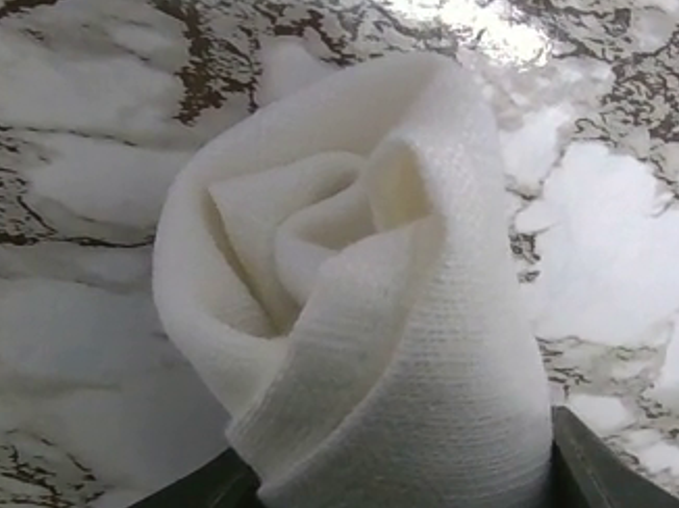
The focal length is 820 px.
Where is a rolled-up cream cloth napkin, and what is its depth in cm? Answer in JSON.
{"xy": [336, 286], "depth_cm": 10.2}
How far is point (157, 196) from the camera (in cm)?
11.9
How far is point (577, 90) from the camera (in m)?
0.148
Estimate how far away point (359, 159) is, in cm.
12.3
